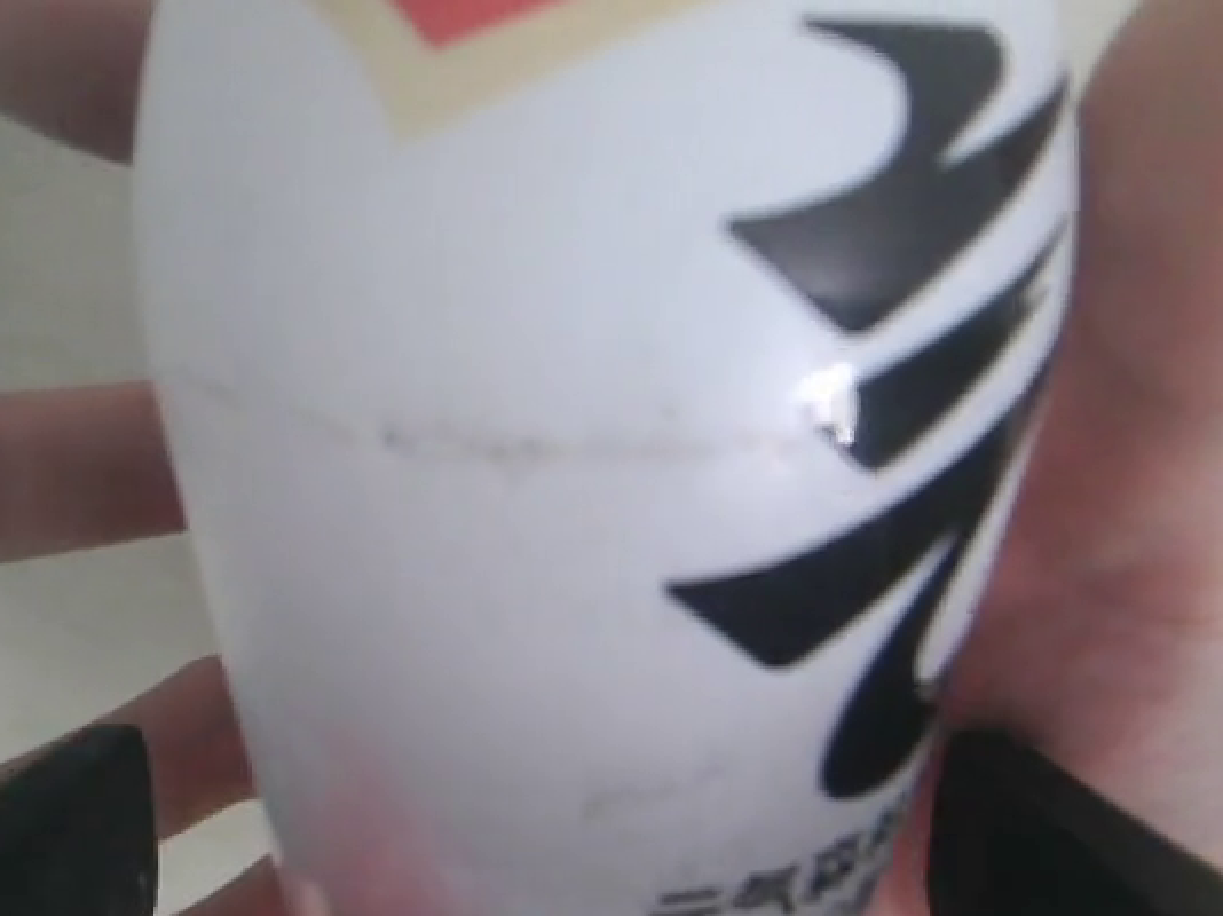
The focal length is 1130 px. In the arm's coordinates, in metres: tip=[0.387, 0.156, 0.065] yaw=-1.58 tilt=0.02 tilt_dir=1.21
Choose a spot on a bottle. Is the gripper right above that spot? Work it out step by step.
Bottle: at (592, 518)
Where the gripper would land: (556, 812)
Error right in the image ≈ 0.001 m
Error up in the image ≈ 0.049 m
Image right, in the arm's axes = (cos(yaw), sin(yaw)) = (cos(-1.58), sin(-1.58)) = (-0.009, -1.000)
Image up, in the arm's axes = (-sin(yaw), cos(yaw)) = (1.000, -0.009)
Move = error right × image right + error up × image up = 0.001 × (-0.009, -1.000) + 0.049 × (1.000, -0.009) = (0.049, -0.001) m
Target = tip + move = (0.387, 0.156) + (0.049, -0.001) = (0.436, 0.155) m
Length of the move = √(0.049² + (-0.001)²) = 0.049 m
Lined up (within 0.02 m)? 0.049 ≥ 0.02, so no
